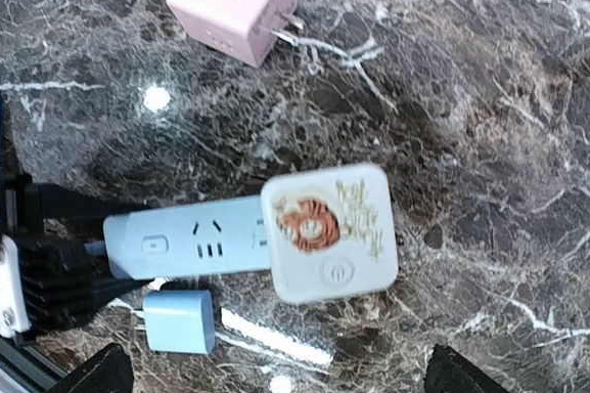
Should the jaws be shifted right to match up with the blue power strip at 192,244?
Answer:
No.
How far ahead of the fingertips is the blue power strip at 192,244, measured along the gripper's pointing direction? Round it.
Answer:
Approximately 4 in.
